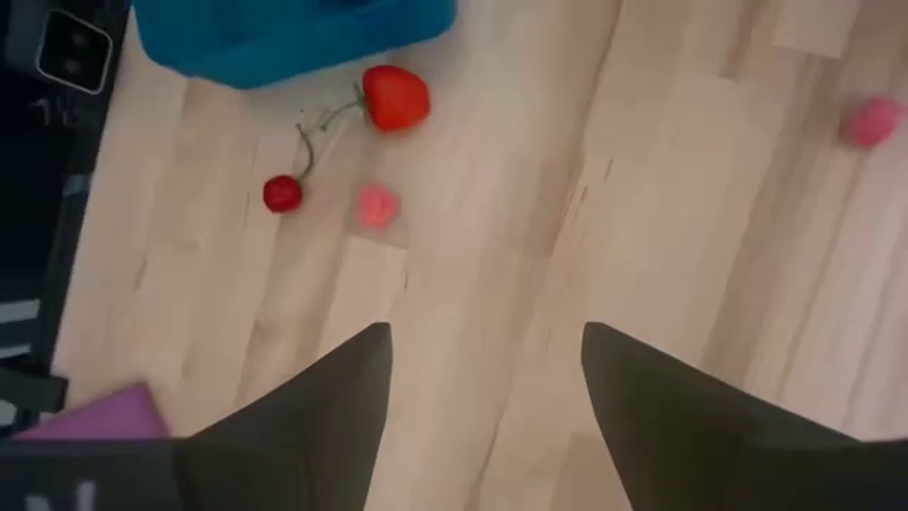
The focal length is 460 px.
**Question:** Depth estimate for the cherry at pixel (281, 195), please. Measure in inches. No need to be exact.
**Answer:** 12 inches, roughly.

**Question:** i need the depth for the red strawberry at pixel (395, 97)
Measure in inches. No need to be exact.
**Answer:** The depth is 11 inches.

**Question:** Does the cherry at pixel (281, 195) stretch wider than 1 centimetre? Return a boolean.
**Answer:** True

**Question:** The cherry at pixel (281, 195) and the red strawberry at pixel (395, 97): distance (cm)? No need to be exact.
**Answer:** roughly 10 centimetres

